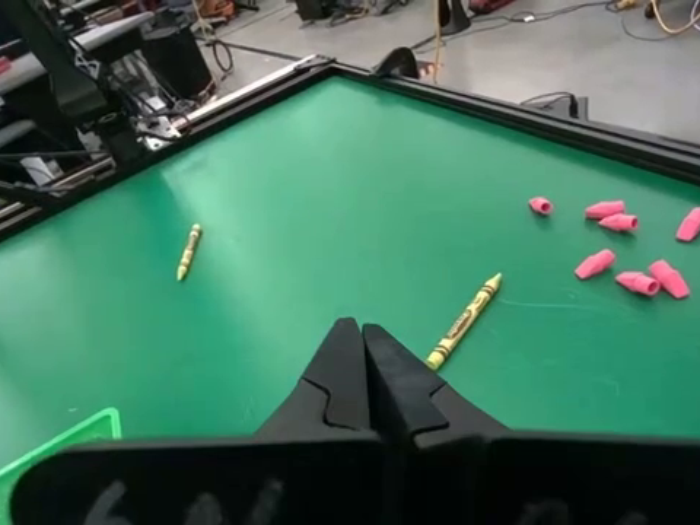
Between point <533, 92> and point <585, 29>, which is further from where the shot was taken?
Answer: point <585, 29>
Roughly how far is point <605, 165> from point <533, 92> in the actual scene in cm? Digits only.
Answer: 246.2
For point <605, 165> and point <150, 430>, which is farther from the camera?
Answer: point <605, 165>
Could you estimate how far point <374, 73> is from the camera in cm? Digits only.
Answer: 73.3
Range to point <191, 298> in cm? Digits only.
Answer: 44.8
How far off is point <204, 285> from whoever took this picture in cm? Digits only.
Answer: 46.0
Tell me how far it is between point <585, 29> and point <150, 430>. Measure in cm. Digits only.
Answer: 360.1
